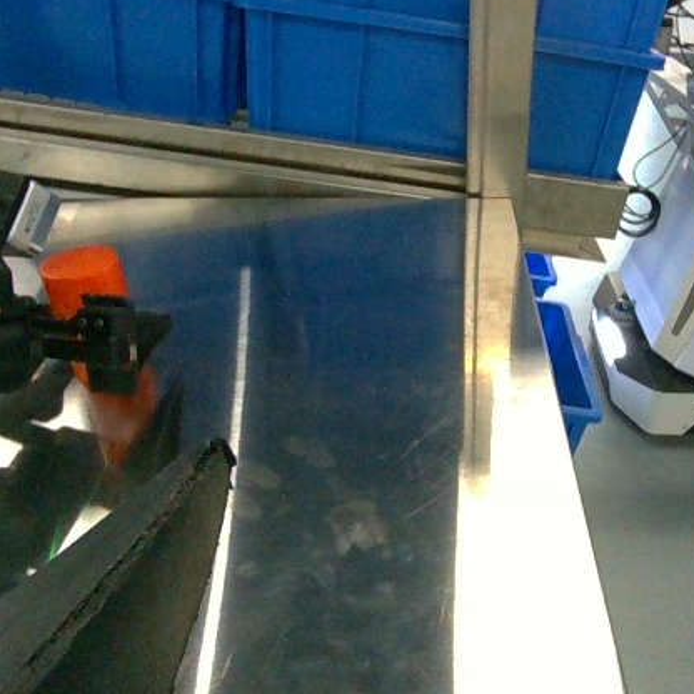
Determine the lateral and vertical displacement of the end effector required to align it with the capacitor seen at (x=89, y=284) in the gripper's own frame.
Shift 230 millimetres left and 128 millimetres down.

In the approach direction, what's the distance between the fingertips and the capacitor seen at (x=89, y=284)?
Close to 294 millimetres.

